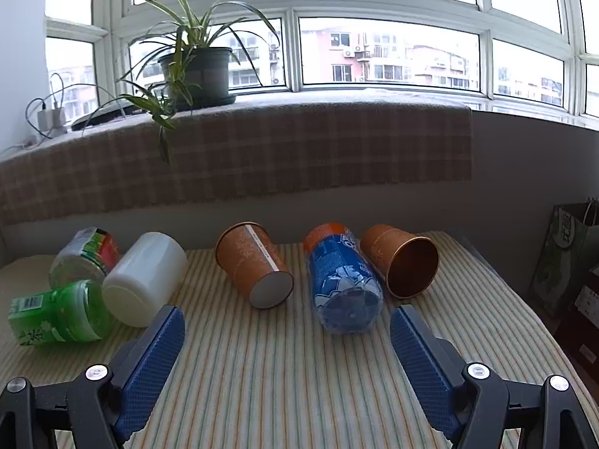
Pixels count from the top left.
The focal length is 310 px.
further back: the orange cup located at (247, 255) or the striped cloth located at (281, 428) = the orange cup
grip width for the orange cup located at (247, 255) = 57 millimeters
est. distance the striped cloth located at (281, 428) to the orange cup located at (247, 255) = 181 millimeters
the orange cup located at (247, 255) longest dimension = 104 millimeters
